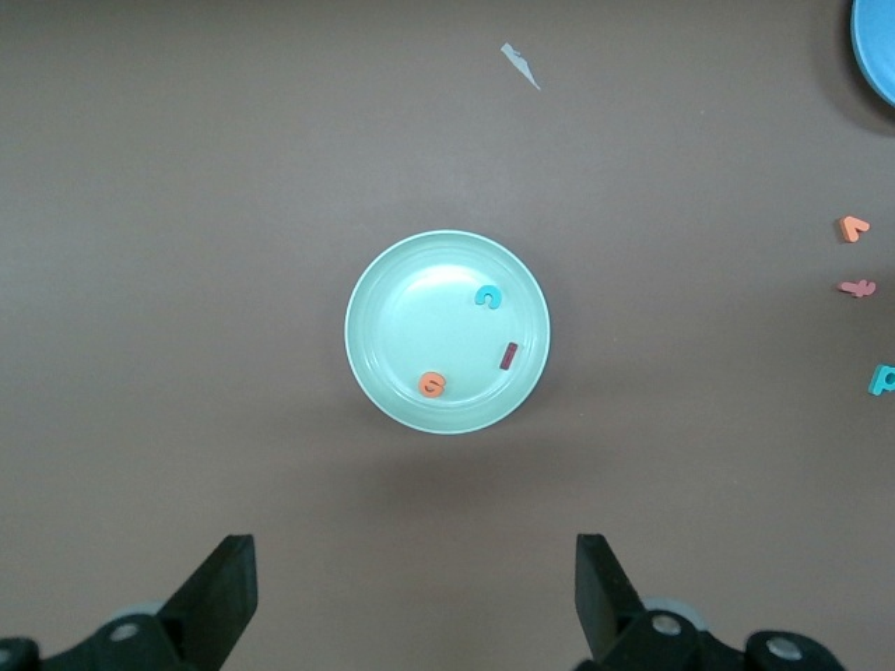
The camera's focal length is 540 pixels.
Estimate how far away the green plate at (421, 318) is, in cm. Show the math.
Actual size ≈ 19.6 cm
Edge pixels: (346, 332), (548, 332)
Size in the image = 548 − 346 = 202 px
Distance from the camera = focal length × actual size ÷ size in the image = 540 × 19.6 ÷ 202 = 52.4 cm
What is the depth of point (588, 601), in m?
0.136
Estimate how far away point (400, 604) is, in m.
0.577
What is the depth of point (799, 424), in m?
0.554
